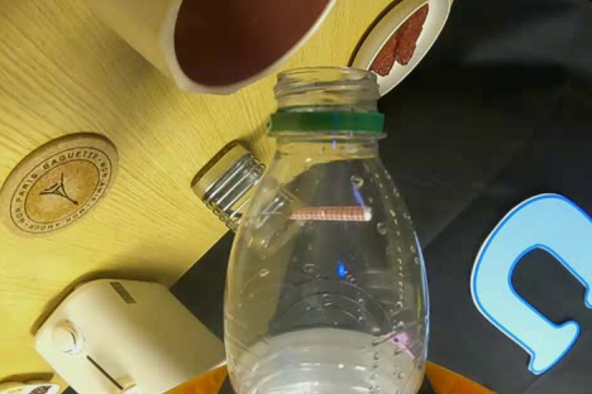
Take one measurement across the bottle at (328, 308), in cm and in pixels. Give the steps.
True span ≈ 5.6 cm
Edges: (224, 308), (428, 308)
Apparent span = 428 - 224 = 204 px
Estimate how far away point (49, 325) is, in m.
0.300
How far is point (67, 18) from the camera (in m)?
0.166
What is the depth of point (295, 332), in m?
0.100
